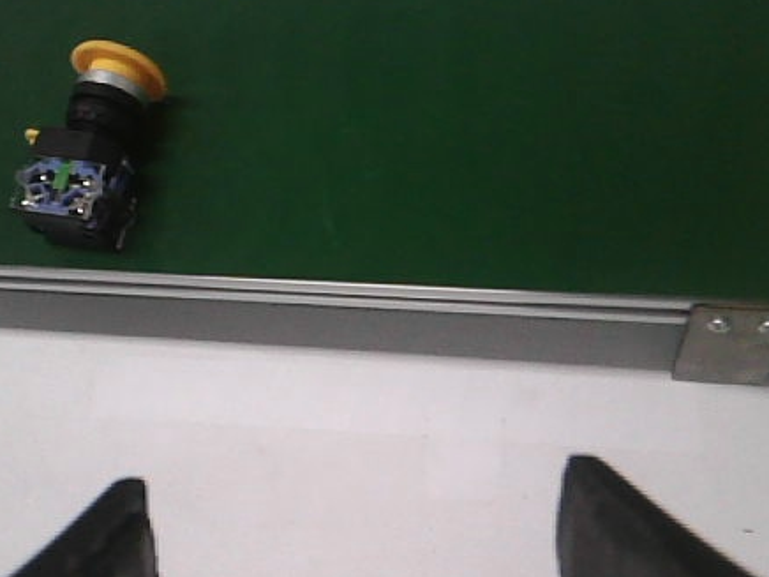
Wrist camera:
- how far the metal bracket seen at (x=732, y=343) from gripper fingers
- Approximately 0.230 m.
